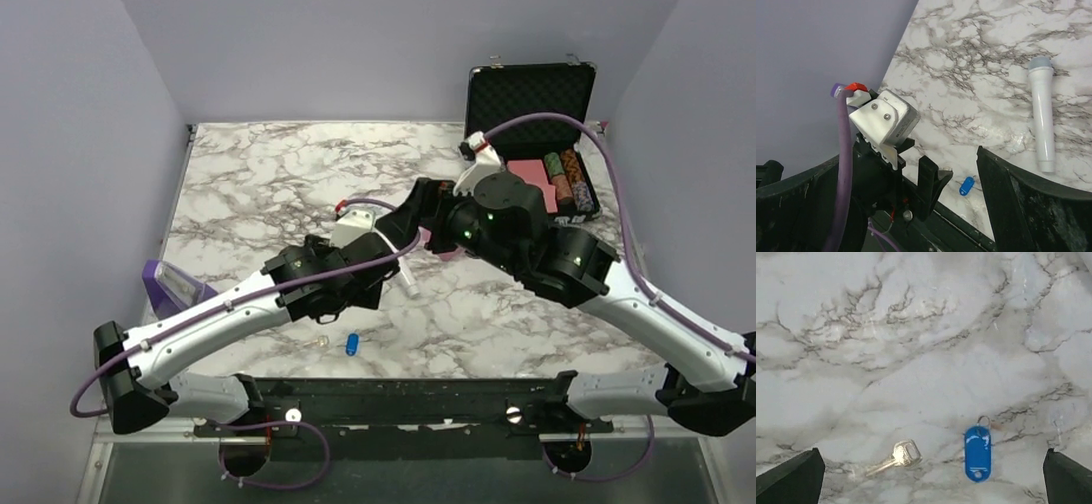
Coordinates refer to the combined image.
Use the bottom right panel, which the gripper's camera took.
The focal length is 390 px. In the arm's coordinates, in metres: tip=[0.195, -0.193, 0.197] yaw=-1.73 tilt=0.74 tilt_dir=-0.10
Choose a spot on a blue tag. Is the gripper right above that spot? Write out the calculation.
Blue tag: at (976, 452)
Where the gripper would land: (950, 399)
Offset right in the picture ≈ 0.022 m
Offset up in the picture ≈ -0.045 m
Picture right, in the arm's axes = (cos(yaw), sin(yaw)) = (cos(-1.73), sin(-1.73)) = (-0.159, -0.987)
Picture up, in the arm's axes = (-sin(yaw), cos(yaw)) = (0.987, -0.159)
Move = offset right · picture right + offset up · picture up = 0.022 · (-0.159, -0.987) + (-0.045) · (0.987, -0.159) = (-0.048, -0.015) m
Target = tip + move = (0.195, -0.193) + (-0.048, -0.015) = (0.147, -0.208) m
Length of the move = √((-0.048)² + (-0.015)²) = 0.050 m
Lined up (within 0.02 m)? 0.050 ≥ 0.02, so no
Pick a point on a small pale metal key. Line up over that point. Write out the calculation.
Small pale metal key: at (900, 457)
Where the gripper would land: (950, 399)
Offset right in the picture ≈ -0.044 m
Offset up in the picture ≈ -0.052 m
Picture right, in the arm's axes = (cos(yaw), sin(yaw)) = (cos(-1.73), sin(-1.73)) = (-0.159, -0.987)
Picture up, in the arm's axes = (-sin(yaw), cos(yaw)) = (0.987, -0.159)
Move = offset right · picture right + offset up · picture up = -0.044 · (-0.159, -0.987) + (-0.052) · (0.987, -0.159) = (-0.044, 0.052) m
Target = tip + move = (0.195, -0.193) + (-0.044, 0.052) = (0.151, -0.141) m
Length of the move = √((-0.044)² + 0.052²) = 0.068 m
Lined up to begin with (within 0.02 m)? 0.068 ≥ 0.02, so no
